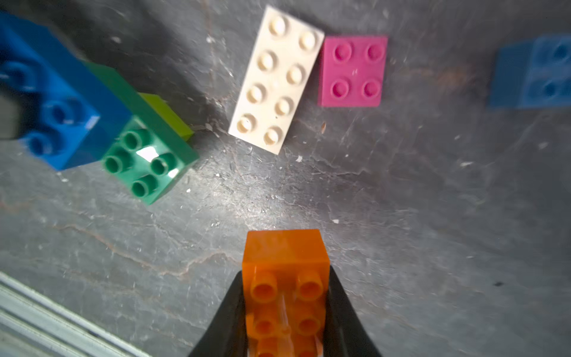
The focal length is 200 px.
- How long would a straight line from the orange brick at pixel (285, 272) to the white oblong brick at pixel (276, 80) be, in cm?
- Around 8.9 cm.
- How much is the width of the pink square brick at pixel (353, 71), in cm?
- Just about 3.4 cm.
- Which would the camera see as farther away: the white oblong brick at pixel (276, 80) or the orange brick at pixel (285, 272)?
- I'd go with the white oblong brick.
